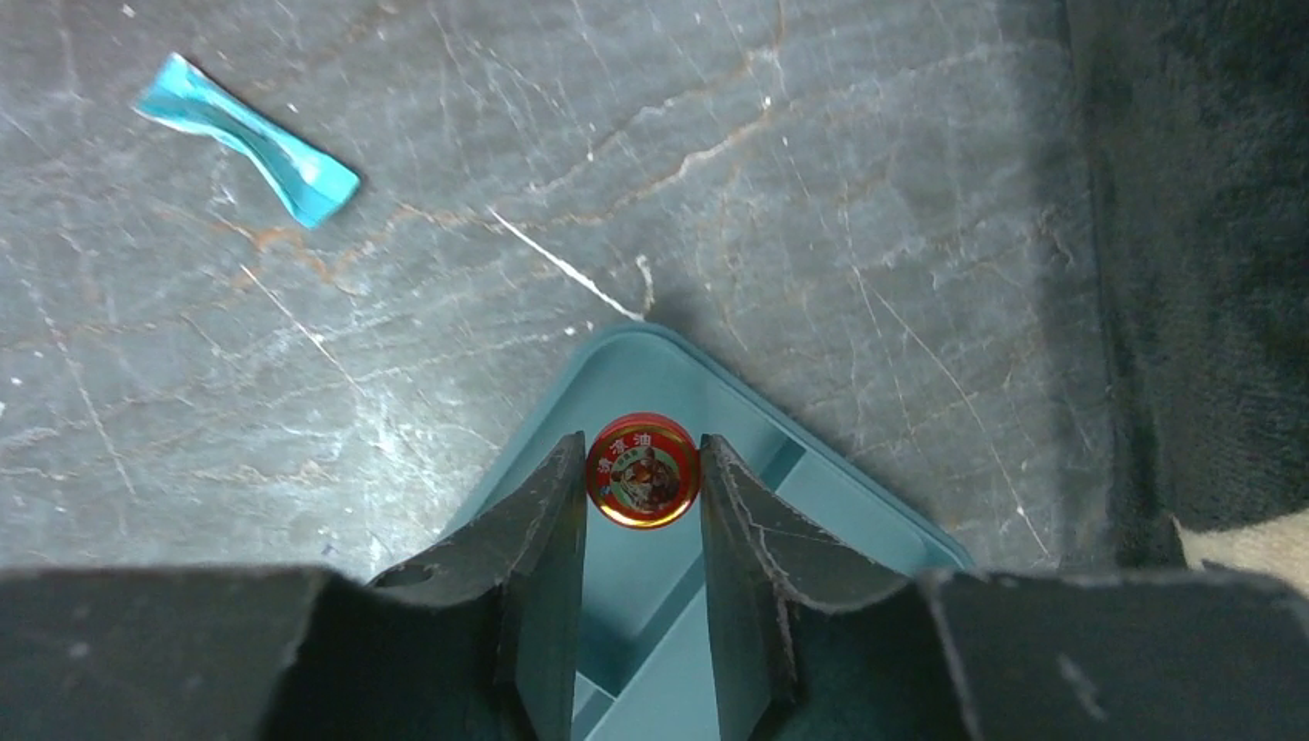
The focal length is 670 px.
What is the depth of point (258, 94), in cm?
22.7
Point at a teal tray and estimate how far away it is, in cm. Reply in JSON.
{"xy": [638, 371], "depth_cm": 23.4}
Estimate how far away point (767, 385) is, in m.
0.236
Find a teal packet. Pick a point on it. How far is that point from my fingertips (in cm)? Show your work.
Where the fingertips would meet: pixel (644, 448), depth ~ 15.0 cm
Teal packet: pixel (184, 101), depth ~ 22.2 cm
Ahead = object depth - fingertip depth = 22.2 - 15.0 = 7.2 cm
Right of the fingertips ~ -15.5 cm
Down from the fingertips ~ -10.8 cm
Total distance = sqrt(ahead**2 + right**2 + down**2) = sqrt(7.2**2 + (-15.5)**2 + (-10.8)**2) = 20.2 cm
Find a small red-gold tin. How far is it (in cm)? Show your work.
Pixel: (642, 459)
Opposite edges: (643, 412), (643, 528)
Apparent size = 528 - 412 = 116 px
True size ~ 2.6 cm
Distance = focal length * true size / apparent size = 670 * 2.6 / 116 = 15.0 cm
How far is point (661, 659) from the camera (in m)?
0.242
